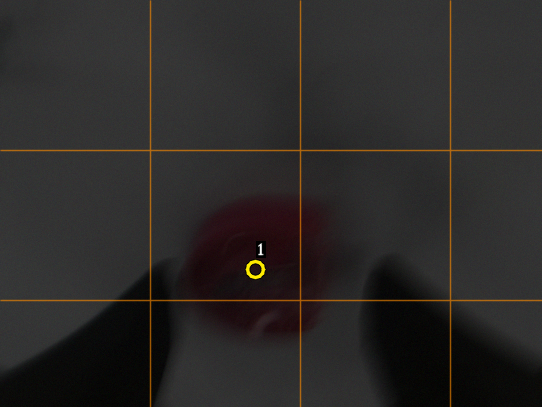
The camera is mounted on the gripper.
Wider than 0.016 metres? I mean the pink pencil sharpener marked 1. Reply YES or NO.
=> YES
